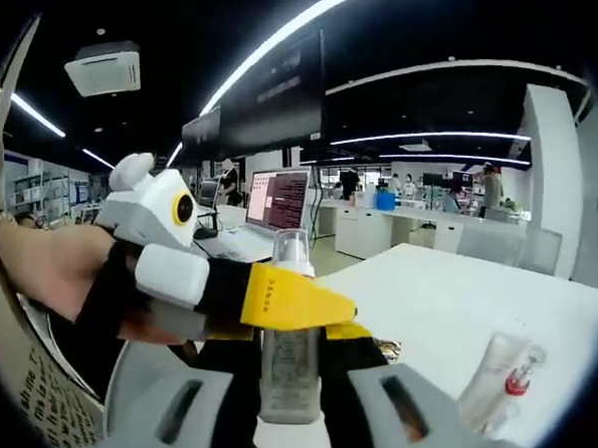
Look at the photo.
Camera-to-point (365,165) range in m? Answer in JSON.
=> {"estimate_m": 5.18}
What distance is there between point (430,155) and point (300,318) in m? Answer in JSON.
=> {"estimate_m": 6.24}
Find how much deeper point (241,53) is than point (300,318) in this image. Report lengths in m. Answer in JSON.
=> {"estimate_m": 1.80}
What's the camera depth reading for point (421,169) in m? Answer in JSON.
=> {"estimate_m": 4.85}
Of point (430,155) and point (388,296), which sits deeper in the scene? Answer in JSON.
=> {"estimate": "point (430,155)"}
